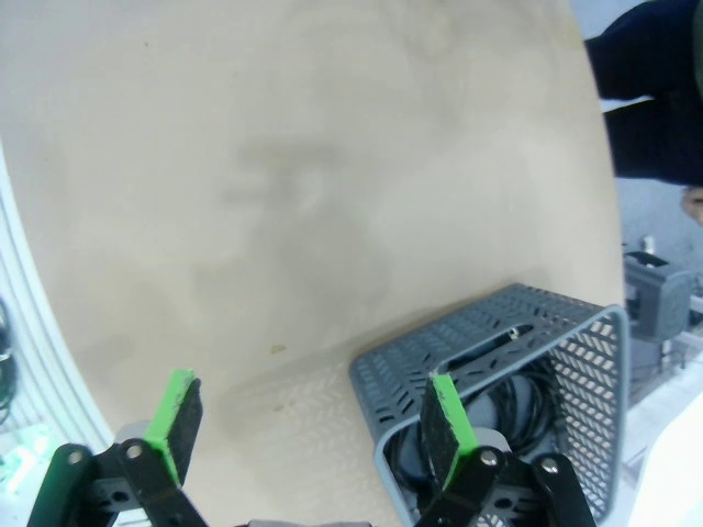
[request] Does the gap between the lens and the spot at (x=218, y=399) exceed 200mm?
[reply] Yes.
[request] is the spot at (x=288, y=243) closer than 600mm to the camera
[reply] Yes.
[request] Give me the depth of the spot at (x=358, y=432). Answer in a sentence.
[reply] Relative to the camera, the spot at (x=358, y=432) sits at a depth of 363mm.
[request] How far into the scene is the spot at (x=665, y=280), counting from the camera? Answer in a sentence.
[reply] In this image, the depth of the spot at (x=665, y=280) is roughly 1087mm.
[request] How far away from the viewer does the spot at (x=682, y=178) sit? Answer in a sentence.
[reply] In this image, the depth of the spot at (x=682, y=178) is roughly 525mm.
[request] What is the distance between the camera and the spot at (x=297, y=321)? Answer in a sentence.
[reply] Seen from the camera, the spot at (x=297, y=321) lies at a depth of 329mm.
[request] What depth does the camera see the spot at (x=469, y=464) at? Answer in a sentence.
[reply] As far as I can tell, the spot at (x=469, y=464) is 91mm from the camera.
